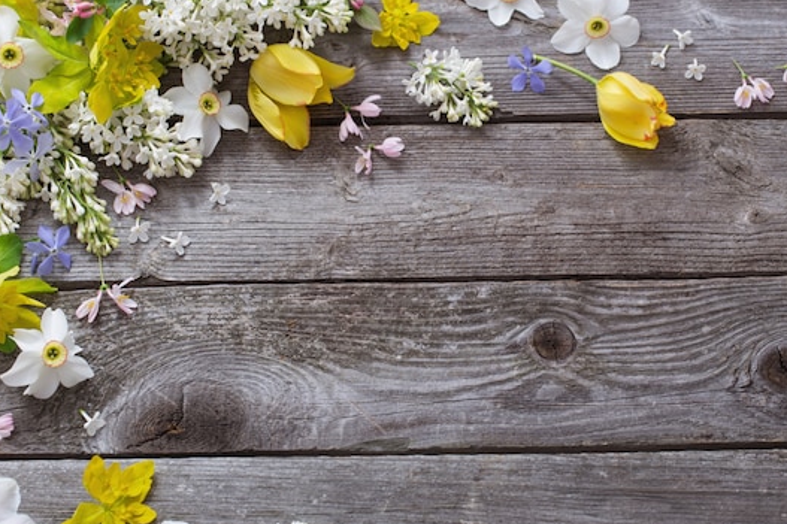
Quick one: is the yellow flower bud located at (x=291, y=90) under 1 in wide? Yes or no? No
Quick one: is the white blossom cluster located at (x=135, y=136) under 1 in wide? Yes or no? No
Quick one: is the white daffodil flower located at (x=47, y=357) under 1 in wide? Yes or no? No
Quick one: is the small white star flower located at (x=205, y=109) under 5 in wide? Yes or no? Yes
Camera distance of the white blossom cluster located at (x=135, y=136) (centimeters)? 113.3 cm
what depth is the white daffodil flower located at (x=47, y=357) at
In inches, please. 42.9 in
